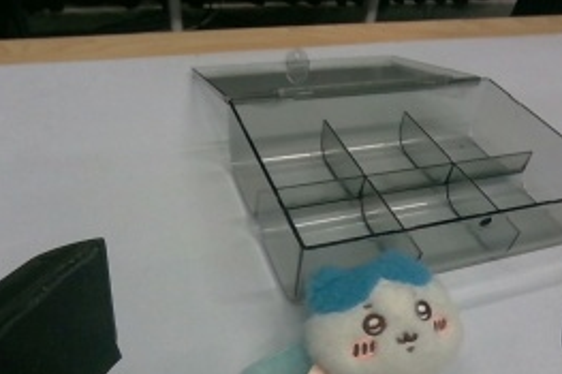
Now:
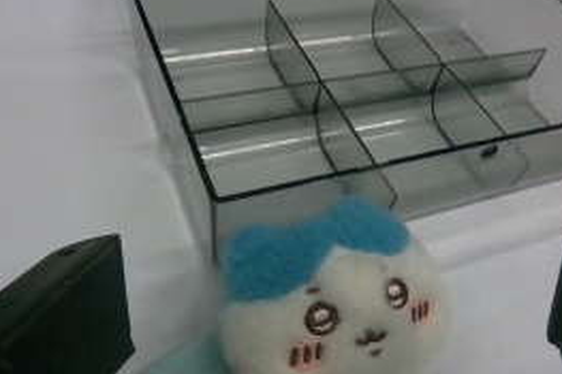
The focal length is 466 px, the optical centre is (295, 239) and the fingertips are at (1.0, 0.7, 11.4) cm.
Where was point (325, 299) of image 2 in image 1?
[376, 312]
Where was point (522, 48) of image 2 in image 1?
[515, 150]
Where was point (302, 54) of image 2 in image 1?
[349, 156]
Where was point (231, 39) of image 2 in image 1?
[296, 146]
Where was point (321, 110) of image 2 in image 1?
[365, 195]
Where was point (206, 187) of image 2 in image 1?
[297, 239]
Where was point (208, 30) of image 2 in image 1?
[280, 140]
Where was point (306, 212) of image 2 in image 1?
[360, 260]
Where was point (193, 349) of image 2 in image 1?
[284, 352]
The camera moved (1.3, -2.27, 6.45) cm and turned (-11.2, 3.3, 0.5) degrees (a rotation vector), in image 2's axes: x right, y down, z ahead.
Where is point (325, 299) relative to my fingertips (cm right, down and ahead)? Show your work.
In image 1: (376, 312)
Lens distortion: small
Corrected for the turn = (376, 312) rotated by (11.2, -3.3, -0.5) degrees = (348, 219)
Disparity in y = 219 - 299 = -80 px
Pixels from centre = 219 - 239 = -20 px
Depth = (focal length * move down - pixels from centre * move ahead) / disparity = (466 * (-2.27) - (-20) * 6.45) / (-80) = (-1057.82 - (-129)) / (-80) = -928.82 / (-80) = 11.6 cm
Right of the camera = (x - centre x) * depth / focal length = (325 - 295) * 11.6 / 466 = 0.7 cm
Down from the camera = (y - centre y) * depth / focal length = (299 - 239) * 11.6 / 466 = 1.5 cm
Offset = (right, down, depth) - fingertips = (0.7, 1.5, 11.6) - (1.0, 0.7, 11.4) = (-0.3, 0.8, 0.2) cm
Would closing now pinch that exact spot? yes
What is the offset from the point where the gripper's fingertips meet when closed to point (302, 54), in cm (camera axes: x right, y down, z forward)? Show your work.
In image 1: (349, 156)
Lens distortion: small
Corrected for the turn = (349, 156) rotated by (11.2, -3.3, -0.5) degrees = (323, 58)
Disparity in x = 323 - 302 = 21 px
Pixels from centre = 323 - 295 = 28 px
Depth = (focal length * move right - pixels from centre * move ahead) / disparity = (466 * 1.3 - 28 * 6.45) / 21 = (605.8 - 180.6) / 21 = 425.2 / 21 = 20.2 cm
Right of the camera = (x - centre x) * depth / focal length = (302 - 295) * 20.2 / 466 = 0.3 cm
Down from the camera = (y - centre y) * depth / focal length = (54 - 239) * 20.2 / 466 = -8.0 cm
Offset = (right, down, depth) - fingertips = (0.3, -8.0, 20.2) - (1.0, 0.7, 11.4) = (-0.7, -8.7, 8.8) cm
Would closing now pinch that exact spot? no
